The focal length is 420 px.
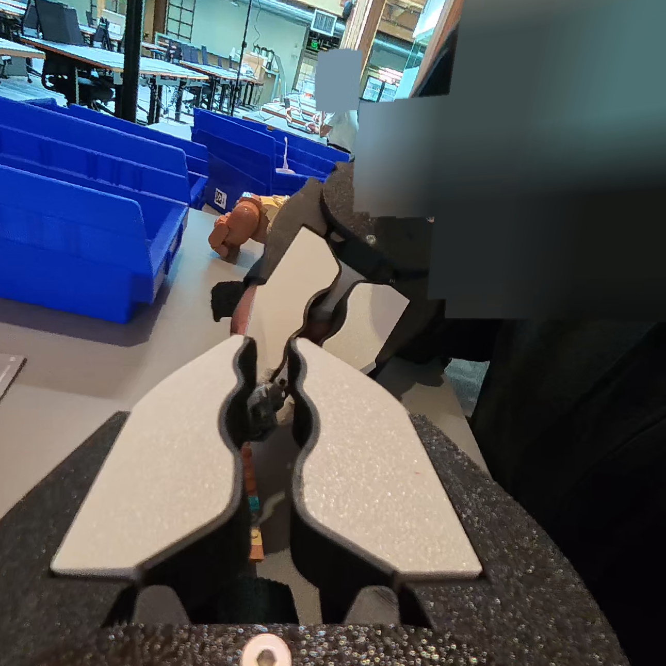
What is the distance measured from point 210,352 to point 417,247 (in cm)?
14.5

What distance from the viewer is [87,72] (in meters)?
3.543

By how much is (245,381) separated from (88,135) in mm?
437

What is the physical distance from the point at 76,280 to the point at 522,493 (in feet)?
1.143

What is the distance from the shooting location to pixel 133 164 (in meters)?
0.432

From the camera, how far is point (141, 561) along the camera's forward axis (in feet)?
0.183

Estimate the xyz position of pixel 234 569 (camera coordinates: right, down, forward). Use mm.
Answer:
(-18, 44, 70)

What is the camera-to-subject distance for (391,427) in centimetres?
9.1

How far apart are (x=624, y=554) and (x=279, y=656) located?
0.232 meters

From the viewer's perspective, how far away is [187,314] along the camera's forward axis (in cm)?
36.3

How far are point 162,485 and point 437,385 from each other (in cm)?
36.7

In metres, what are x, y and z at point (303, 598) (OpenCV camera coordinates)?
(-0.015, 0.127, 0.183)

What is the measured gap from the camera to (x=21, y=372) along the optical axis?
23.5 centimetres

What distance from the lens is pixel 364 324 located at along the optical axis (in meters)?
0.199

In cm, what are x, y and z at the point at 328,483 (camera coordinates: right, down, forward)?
(-0.1, 2.8, 7.5)

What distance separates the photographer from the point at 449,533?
68 mm

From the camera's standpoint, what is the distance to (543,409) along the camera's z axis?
29.1cm
